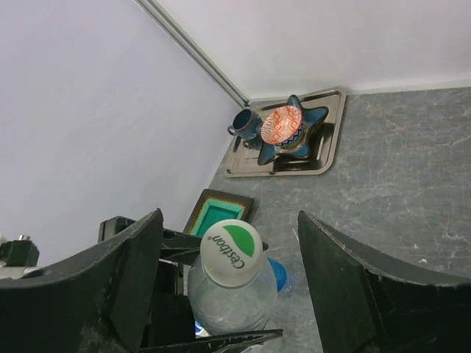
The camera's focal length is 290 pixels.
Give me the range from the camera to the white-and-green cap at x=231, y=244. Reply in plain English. The camera is separated from the white-and-green cap at x=231, y=244 by 14.6 cm.
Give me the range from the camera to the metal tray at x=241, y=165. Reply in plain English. The camera is separated from the metal tray at x=241, y=165 by 85.5 cm.
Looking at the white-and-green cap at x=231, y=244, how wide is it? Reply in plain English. The breadth of the white-and-green cap at x=231, y=244 is about 3.1 cm.
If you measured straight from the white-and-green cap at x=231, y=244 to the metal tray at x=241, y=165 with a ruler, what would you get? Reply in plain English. The estimated distance from the metal tray at x=241, y=165 to the white-and-green cap at x=231, y=244 is 71.3 cm.
